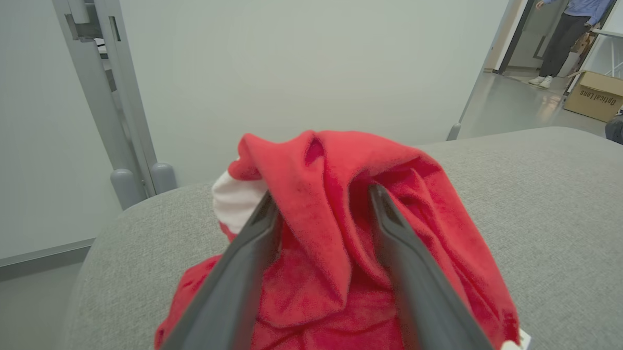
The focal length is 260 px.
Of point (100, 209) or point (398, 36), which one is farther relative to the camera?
point (398, 36)

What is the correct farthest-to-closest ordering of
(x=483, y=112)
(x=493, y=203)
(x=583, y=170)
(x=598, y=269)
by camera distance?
(x=483, y=112), (x=583, y=170), (x=493, y=203), (x=598, y=269)

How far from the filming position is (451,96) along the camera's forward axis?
2.636ft

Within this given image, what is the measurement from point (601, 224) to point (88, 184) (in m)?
0.798

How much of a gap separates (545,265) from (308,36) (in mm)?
511

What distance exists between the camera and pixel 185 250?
0.222 meters

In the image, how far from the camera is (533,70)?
3.472m

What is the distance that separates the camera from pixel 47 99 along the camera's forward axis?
386mm

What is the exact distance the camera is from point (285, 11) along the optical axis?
0.464 m

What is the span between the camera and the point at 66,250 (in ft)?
1.740

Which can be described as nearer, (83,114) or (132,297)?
(132,297)

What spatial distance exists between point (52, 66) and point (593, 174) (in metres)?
0.874

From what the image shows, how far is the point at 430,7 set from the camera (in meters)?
0.591

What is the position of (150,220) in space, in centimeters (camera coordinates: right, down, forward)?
(-16.0, 4.5, 25.6)

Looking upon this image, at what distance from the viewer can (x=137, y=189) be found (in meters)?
0.517

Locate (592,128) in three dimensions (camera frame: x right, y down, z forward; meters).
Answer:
(2.246, -0.371, 1.893)

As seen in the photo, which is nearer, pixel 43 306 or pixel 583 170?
pixel 583 170

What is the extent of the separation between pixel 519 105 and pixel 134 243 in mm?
2876

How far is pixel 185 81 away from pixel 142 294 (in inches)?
15.20

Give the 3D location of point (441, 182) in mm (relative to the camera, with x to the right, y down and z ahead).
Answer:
(60, 3, 117)

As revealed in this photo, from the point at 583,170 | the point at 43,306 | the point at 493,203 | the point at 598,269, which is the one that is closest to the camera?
the point at 598,269

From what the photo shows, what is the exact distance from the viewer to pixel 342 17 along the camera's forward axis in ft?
1.687

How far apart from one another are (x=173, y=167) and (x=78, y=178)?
0.160 m
